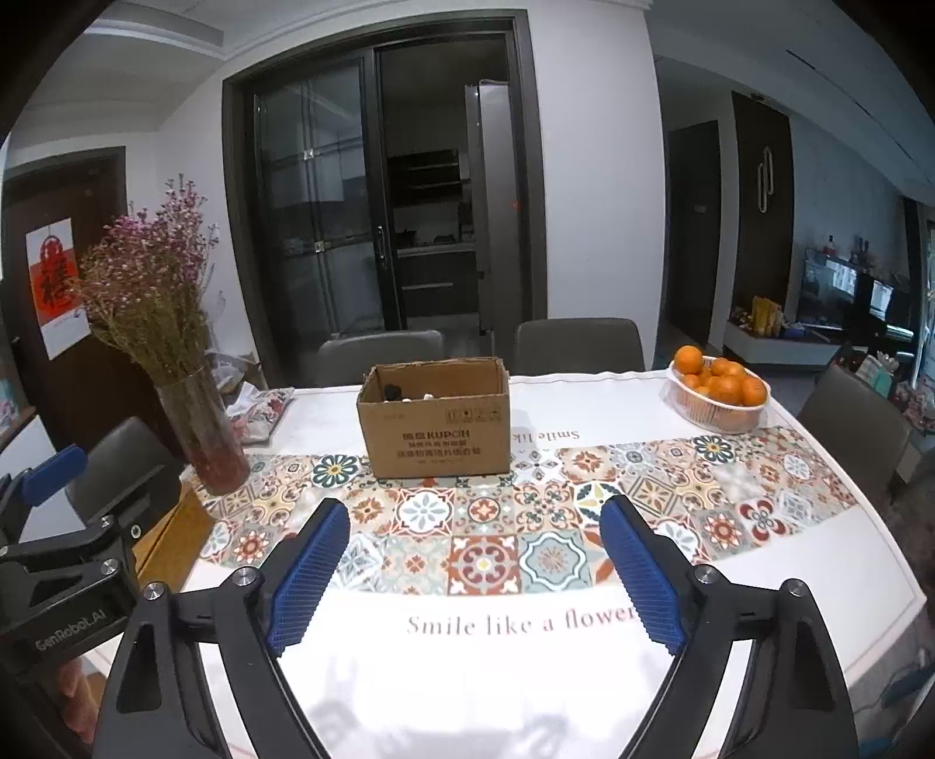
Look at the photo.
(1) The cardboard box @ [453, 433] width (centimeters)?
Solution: 22 centimeters.
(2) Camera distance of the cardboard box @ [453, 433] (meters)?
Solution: 0.54 meters.
